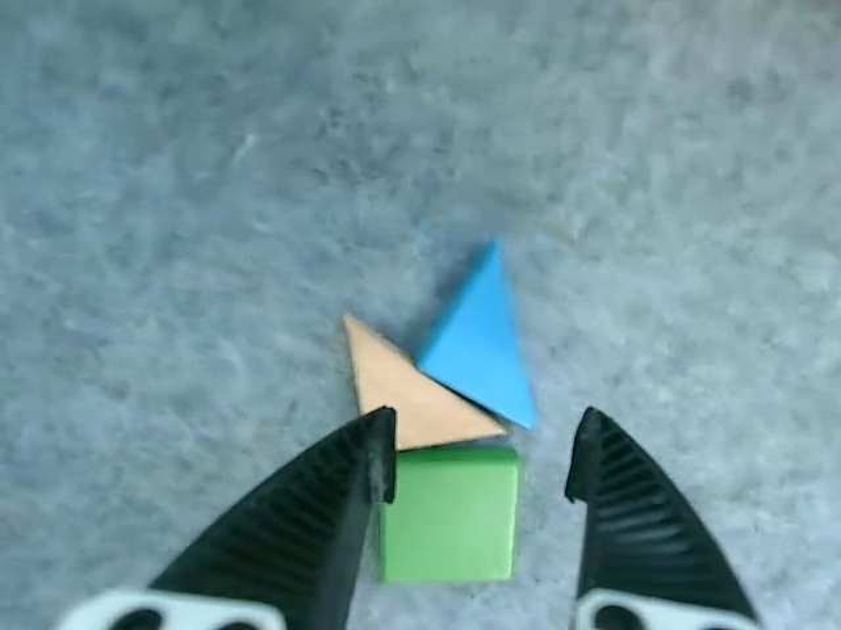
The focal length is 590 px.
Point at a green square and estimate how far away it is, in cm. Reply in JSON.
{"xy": [450, 516], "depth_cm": 15.0}
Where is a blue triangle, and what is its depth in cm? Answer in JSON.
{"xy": [480, 335], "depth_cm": 13.9}
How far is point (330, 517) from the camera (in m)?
0.09
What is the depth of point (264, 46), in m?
0.13
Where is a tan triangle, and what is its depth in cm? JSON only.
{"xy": [401, 391], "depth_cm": 14.2}
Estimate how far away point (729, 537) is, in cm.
16.7
